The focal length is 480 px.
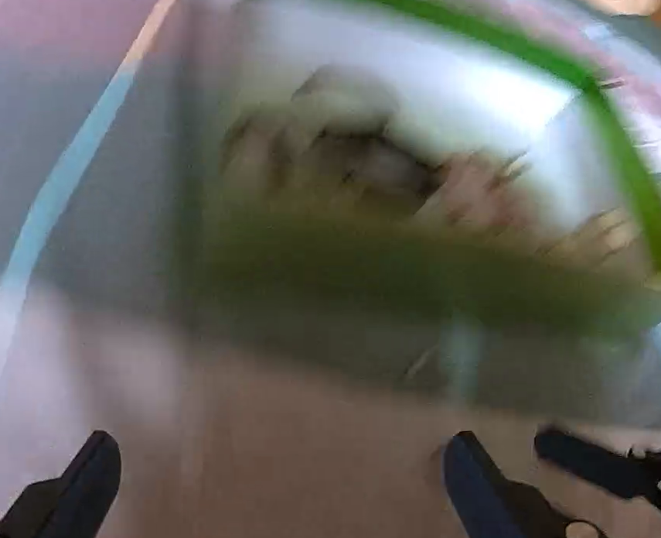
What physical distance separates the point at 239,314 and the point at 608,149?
0.29 m

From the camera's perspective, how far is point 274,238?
16.1cm

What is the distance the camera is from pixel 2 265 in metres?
0.16

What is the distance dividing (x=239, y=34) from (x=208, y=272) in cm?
18.9

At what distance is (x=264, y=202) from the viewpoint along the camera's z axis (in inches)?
5.70

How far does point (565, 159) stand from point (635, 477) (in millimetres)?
264

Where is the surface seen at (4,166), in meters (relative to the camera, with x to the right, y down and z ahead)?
(-0.154, -0.053, 0.186)

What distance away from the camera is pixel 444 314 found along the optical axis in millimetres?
219

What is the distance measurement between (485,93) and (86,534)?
1.187 feet

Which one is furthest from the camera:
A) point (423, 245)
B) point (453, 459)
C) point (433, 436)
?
point (433, 436)

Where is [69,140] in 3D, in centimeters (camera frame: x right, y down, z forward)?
(-12.7, -6.7, 20.5)

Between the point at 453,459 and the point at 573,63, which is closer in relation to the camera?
the point at 453,459

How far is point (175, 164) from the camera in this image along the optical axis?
216 millimetres

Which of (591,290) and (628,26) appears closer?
(591,290)

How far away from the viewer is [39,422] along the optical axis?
0.14 metres

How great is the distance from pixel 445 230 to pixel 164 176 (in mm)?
130

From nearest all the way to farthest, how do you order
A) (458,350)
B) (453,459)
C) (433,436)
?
(453,459) < (433,436) < (458,350)

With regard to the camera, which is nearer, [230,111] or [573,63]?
[230,111]

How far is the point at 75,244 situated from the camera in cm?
18.0

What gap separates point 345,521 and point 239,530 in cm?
4.1

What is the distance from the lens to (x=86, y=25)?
253 mm

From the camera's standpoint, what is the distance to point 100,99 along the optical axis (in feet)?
0.73

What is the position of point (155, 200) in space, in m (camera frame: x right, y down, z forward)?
(-0.078, -0.032, 0.202)
